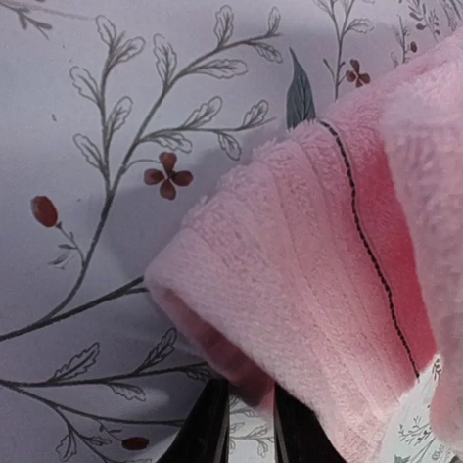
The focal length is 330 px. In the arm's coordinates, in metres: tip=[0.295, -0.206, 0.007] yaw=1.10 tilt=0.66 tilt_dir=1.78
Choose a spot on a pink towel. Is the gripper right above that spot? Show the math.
Pink towel: at (298, 279)
Where the gripper would land: (248, 389)
Error right in the picture ≈ 0.011 m
Error up in the picture ≈ 0.036 m
Picture right, in the arm's axes = (cos(yaw), sin(yaw)) = (cos(1.10), sin(1.10)) = (0.454, 0.891)
Picture up, in the arm's axes = (-sin(yaw), cos(yaw)) = (-0.891, 0.454)
Move = error right * picture right + error up * picture up = 0.011 * (0.454, 0.891) + 0.036 * (-0.891, 0.454) = (-0.027, 0.026) m
Target = tip + move = (0.295, -0.206) + (-0.027, 0.026) = (0.268, -0.180) m
Length of the move = sqrt((-0.027)^2 + 0.026^2) = 0.037 m
Lined up (within 0.02 m)? 0.037 >= 0.02, so no
